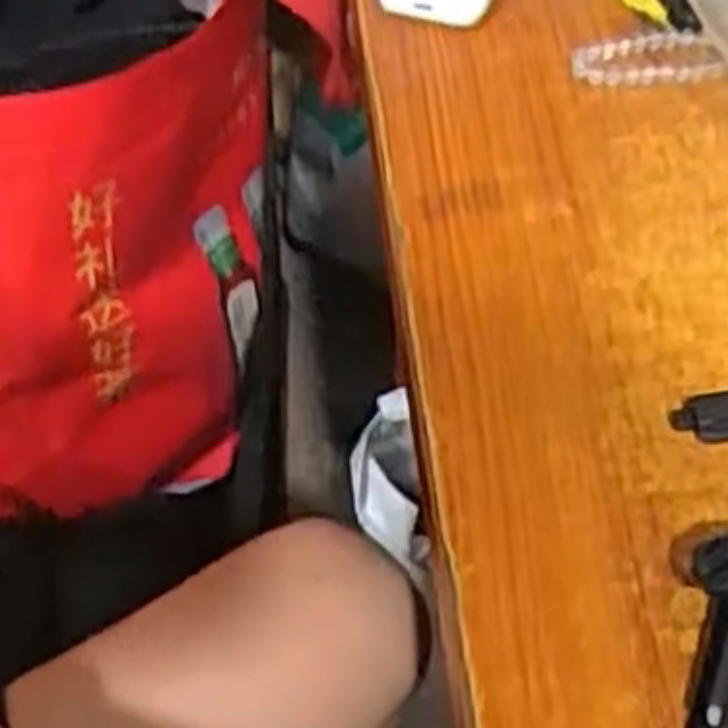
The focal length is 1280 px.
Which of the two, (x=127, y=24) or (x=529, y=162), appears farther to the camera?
(x=127, y=24)

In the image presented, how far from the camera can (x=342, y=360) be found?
120.2cm

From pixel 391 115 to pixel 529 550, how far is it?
21.0 centimetres

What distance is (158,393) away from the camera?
29.19 inches

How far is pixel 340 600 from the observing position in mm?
465

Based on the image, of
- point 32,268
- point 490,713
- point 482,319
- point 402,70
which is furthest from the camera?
point 32,268

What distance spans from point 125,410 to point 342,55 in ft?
0.759

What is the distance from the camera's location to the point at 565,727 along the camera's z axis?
36.1 centimetres

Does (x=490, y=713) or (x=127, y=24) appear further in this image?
(x=127, y=24)

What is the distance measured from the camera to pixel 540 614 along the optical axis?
384 mm

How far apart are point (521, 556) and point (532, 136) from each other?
0.196 meters

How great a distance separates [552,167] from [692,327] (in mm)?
92

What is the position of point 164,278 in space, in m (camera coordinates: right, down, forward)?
(-0.108, -0.046, 0.691)

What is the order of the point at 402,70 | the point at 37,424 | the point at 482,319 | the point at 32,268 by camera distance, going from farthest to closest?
the point at 37,424 → the point at 32,268 → the point at 402,70 → the point at 482,319

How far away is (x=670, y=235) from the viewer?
0.488 metres

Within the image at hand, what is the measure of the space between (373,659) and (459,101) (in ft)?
0.752

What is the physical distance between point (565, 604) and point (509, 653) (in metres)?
0.025

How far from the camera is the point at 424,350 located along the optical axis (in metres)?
0.459

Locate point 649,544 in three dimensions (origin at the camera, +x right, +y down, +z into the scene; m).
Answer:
(0.087, 0.056, 0.402)

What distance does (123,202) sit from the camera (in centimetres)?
62.3

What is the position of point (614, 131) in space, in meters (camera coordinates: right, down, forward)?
(0.097, -0.091, 0.529)

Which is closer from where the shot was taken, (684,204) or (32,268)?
(684,204)

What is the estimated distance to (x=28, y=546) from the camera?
693 millimetres
